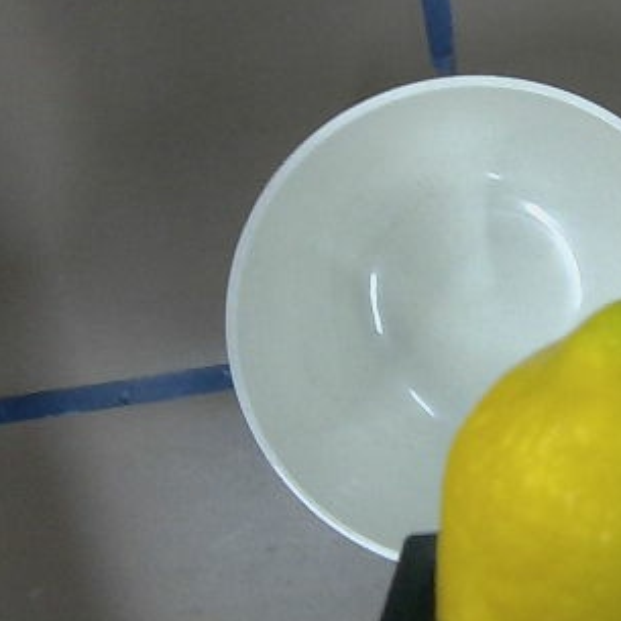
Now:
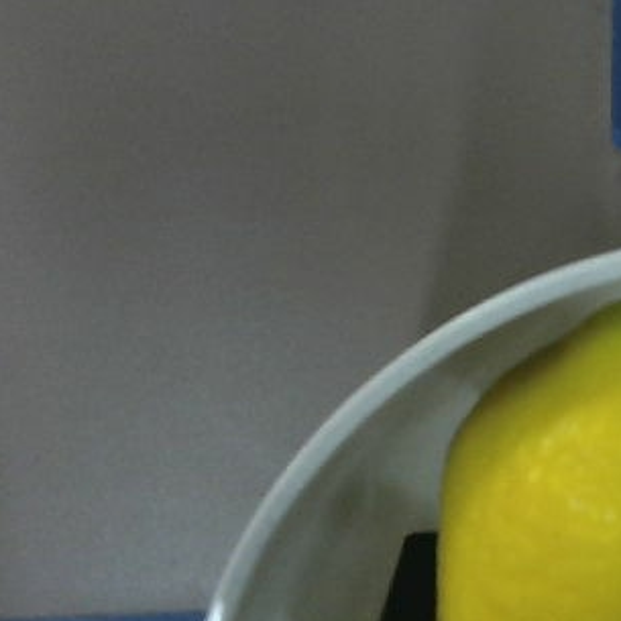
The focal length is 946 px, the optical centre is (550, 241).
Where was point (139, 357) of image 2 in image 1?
[194, 216]
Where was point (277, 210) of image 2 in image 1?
[257, 126]
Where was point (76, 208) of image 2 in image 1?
[152, 139]
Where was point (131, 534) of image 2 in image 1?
[201, 317]
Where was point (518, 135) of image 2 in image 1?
[379, 69]
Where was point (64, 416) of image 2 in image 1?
[158, 254]
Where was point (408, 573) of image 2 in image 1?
on the gripper
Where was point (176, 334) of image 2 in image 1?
[212, 201]
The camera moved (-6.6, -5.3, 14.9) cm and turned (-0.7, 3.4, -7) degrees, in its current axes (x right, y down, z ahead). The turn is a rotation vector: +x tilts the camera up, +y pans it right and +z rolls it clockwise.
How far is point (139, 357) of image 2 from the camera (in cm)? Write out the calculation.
Match in image 1: (194, 216)
Lens distortion: small
Without the rotation = (194, 216) rotated by (0.7, -3.4, 7) degrees = (135, 156)
Disparity in y = 156 - 357 = -201 px
Pixels from centre = 156 - 241 = -85 px
Depth = (focal length × move down - pixels from centre × move ahead) / disparity = (946 × (-5.3) - (-85) × 14.9) / (-201) = (-5013.8 - (-1266.5)) / (-201) = -3747.3 / (-201) = 18.6 cm
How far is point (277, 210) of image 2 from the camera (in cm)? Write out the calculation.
Match in image 1: (257, 126)
Lens distortion: small
Without the rotation = (257, 126) rotated by (0.7, -3.4, 7) degrees = (211, 73)
Disparity in y = 73 - 210 = -137 px
Pixels from centre = 73 - 241 = -168 px
Depth = (focal length × move down - pixels from centre × move ahead) / disparity = (946 × (-5.3) - (-168) × 14.9) / (-137) = (-5013.8 - (-2503.2)) / (-137) = -2510.6 / (-137) = 18.3 cm
